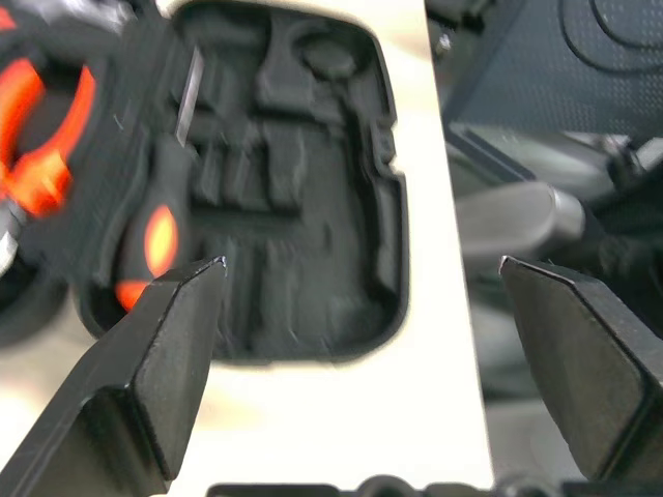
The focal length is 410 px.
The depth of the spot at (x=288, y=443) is 16.6 cm.
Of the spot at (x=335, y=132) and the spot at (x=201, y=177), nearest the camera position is the spot at (x=201, y=177).
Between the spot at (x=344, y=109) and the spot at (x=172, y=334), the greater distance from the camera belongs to the spot at (x=344, y=109).
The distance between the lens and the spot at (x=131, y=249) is 17.1 cm.
